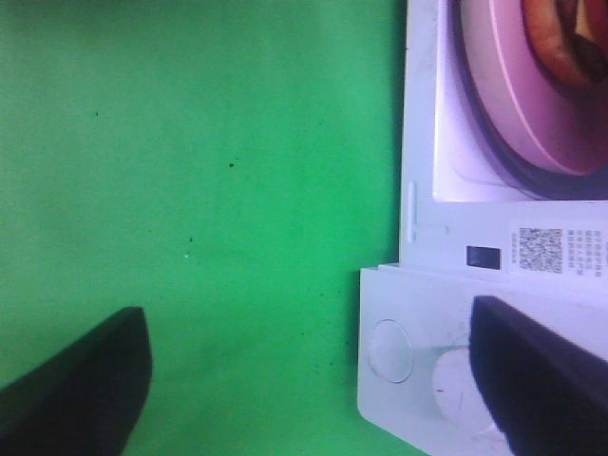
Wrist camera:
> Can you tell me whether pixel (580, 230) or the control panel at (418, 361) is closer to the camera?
pixel (580, 230)
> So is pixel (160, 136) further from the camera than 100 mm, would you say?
yes
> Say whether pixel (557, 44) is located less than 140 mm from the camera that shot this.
no
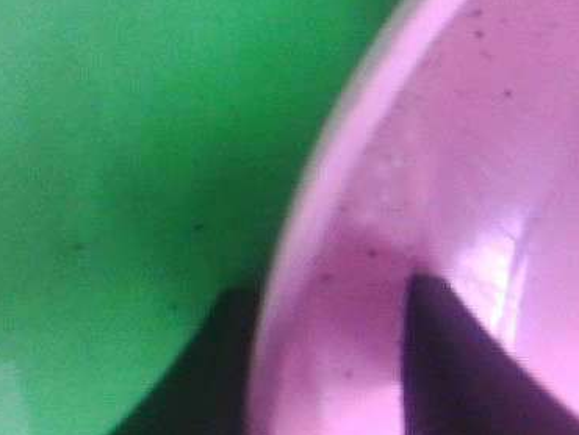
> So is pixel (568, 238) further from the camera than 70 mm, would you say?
yes
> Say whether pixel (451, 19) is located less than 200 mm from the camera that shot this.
yes
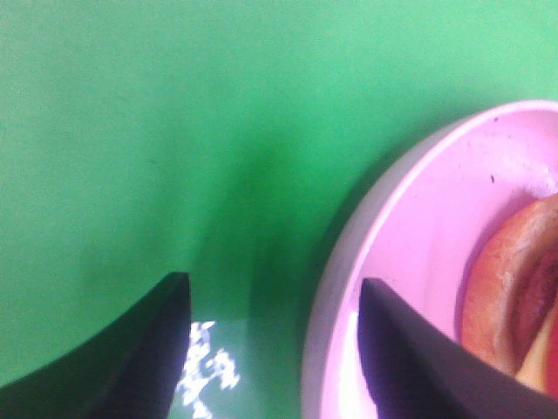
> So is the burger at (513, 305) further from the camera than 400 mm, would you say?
no
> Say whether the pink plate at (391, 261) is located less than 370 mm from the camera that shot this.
yes
